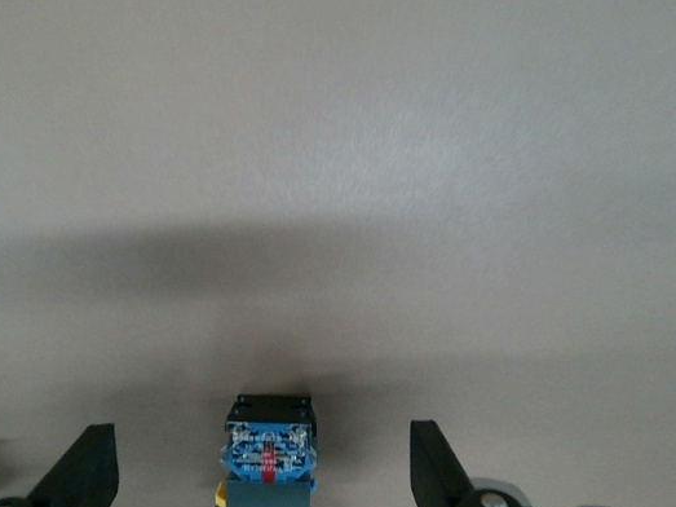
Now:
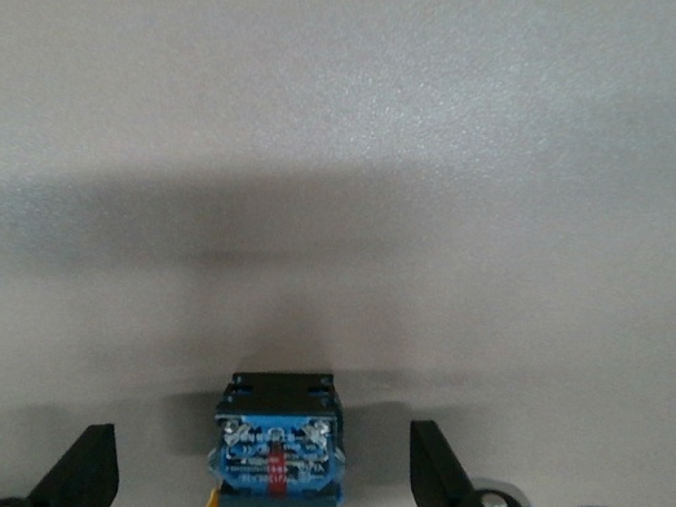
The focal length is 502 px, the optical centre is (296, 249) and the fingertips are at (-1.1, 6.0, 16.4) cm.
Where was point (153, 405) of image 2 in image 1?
[179, 408]
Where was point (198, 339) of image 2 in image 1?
[212, 357]
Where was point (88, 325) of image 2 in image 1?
[121, 347]
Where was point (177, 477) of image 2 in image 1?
[198, 465]
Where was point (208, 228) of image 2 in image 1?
[214, 271]
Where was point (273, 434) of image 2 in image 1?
[266, 436]
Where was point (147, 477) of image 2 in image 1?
[176, 464]
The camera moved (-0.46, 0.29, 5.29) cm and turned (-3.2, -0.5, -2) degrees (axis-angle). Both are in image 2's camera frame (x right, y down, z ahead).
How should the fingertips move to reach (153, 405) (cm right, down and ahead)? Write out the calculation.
Match in image 1: (179, 408)
Lens distortion: small
Without the rotation = (179, 408) rotated by (3.2, 0.5, 2) degrees = (181, 373)
Parallax in y = 373 - 405 = -32 px
Pixels from centre = 373 - 249 = 124 px
Depth = (focal length · move down - pixels from centre · move ahead) / parallax = (502 · 0.29 - 124 · 5.29) / (-32) = (145.58 - 655.96) / (-32) = -510.38 / (-32) = 15.9 cm
Right of the camera = (x - centre x) · depth / focal length = (153 - 296) · 15.9 / 502 = -4.5 cm
Down from the camera = (y - centre y) · depth / focal length = (405 - 249) · 15.9 / 502 = 4.9 cm
From the fingertips = (right, down, depth) - fingertips = (-4.5, 4.9, 15.9) - (-1.1, 6.0, 16.4) = (-3.4, -1.1, -0.5) cm
If I closed now, would that point be between the fingertips? maybe
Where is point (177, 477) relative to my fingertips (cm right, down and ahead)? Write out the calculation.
Match in image 1: (198, 465)
Lens distortion: small
Without the rotation = (198, 465) rotated by (3.2, 0.5, 2) degrees = (198, 429)
Parallax in y = 429 - 477 = -48 px
Pixels from centre = 429 - 249 = 180 px
Depth = (focal length · move down - pixels from centre · move ahead) / parallax = (502 · 0.29 - 180 · 5.29) / (-48) = (145.58 - 952.2) / (-48) = -806.62 / (-48) = 16.8 cm
Right of the camera = (x - centre x) · depth / focal length = (177 - 296) · 16.8 / 502 = -4.0 cm
Down from the camera = (y - centre y) · depth / focal length = (477 - 249) · 16.8 / 502 = 7.6 cm
From the fingertips = (right, down, depth) - fingertips = (-4.0, 7.6, 16.8) - (-1.1, 6.0, 16.4) = (-2.9, 1.6, 0.4) cm
If I closed now, would that point be between the fingertips? maybe
